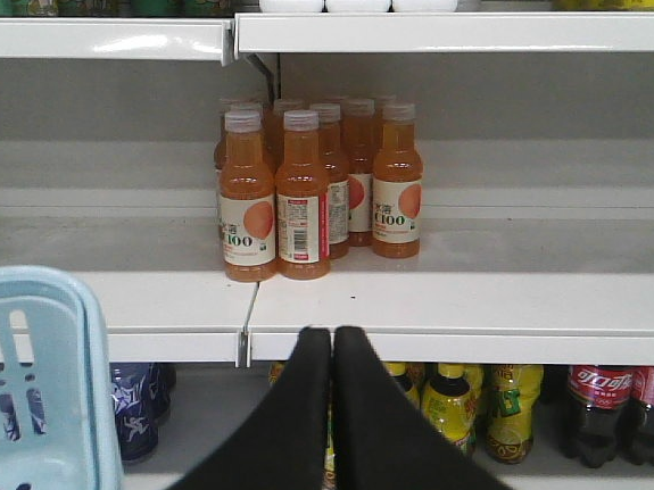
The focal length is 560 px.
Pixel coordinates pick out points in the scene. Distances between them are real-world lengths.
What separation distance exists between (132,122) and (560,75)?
62.9cm

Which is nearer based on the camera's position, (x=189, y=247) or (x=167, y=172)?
(x=189, y=247)

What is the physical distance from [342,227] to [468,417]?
27.8 centimetres

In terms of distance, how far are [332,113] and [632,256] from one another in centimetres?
43.7

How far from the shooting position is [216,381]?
98.2 centimetres

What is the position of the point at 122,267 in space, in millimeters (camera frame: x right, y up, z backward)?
(-258, -29, -714)

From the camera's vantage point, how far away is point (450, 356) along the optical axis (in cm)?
57.2

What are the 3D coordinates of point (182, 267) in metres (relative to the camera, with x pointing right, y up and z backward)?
(-0.183, -0.029, -0.714)

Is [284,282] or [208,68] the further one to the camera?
[208,68]

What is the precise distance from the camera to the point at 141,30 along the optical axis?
1.505 feet

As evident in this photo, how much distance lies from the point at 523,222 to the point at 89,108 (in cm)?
67.5

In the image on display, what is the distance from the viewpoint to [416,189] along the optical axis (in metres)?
0.708

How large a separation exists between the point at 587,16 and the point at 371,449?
18.62 inches

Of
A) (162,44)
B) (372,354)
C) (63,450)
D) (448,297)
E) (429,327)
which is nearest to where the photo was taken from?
(372,354)

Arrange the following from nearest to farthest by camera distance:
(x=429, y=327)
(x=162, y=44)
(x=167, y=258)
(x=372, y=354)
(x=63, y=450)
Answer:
(x=372, y=354)
(x=63, y=450)
(x=162, y=44)
(x=429, y=327)
(x=167, y=258)

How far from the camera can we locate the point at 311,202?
0.641 meters

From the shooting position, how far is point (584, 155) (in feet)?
2.768

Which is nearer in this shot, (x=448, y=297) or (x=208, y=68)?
(x=448, y=297)

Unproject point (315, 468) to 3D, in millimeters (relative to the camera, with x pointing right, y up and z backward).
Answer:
(-1, -27, -69)

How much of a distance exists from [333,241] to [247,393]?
0.371m

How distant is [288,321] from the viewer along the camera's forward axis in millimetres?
589

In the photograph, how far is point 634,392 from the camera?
30.10 inches

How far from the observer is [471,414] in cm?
69.8
